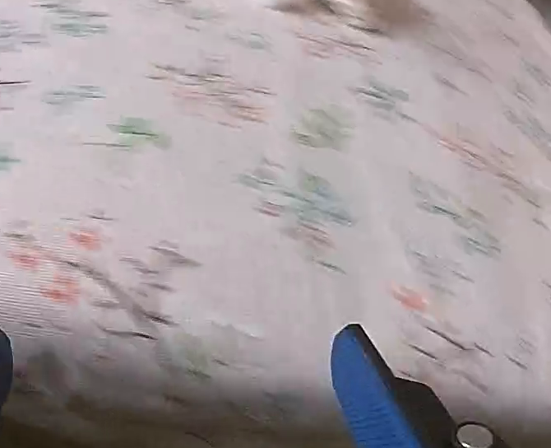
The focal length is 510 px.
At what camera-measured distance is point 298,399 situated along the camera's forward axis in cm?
15.2

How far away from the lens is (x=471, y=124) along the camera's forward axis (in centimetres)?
28.4

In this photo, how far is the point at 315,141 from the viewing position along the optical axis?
221mm

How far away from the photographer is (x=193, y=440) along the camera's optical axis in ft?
0.54

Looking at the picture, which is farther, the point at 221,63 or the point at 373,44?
the point at 373,44

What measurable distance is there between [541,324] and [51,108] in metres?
0.22

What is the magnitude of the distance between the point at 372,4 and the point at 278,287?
265 millimetres

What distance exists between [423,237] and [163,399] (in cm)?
12.2

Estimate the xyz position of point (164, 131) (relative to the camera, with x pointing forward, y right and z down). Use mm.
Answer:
(192, -43, -36)

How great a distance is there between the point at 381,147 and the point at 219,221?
0.329 feet

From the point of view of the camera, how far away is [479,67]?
1.124 feet

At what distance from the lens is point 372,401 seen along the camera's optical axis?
9.6 centimetres

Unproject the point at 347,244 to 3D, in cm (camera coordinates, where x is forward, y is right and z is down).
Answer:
(18.8, 2.7, 0.7)

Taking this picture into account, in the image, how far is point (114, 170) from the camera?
0.17 m

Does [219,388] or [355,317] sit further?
[355,317]

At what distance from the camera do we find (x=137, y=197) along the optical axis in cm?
16.8

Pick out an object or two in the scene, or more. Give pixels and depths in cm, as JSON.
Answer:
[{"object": "bed", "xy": [214, 158], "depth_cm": 19.3}]

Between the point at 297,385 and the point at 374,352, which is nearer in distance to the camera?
the point at 374,352
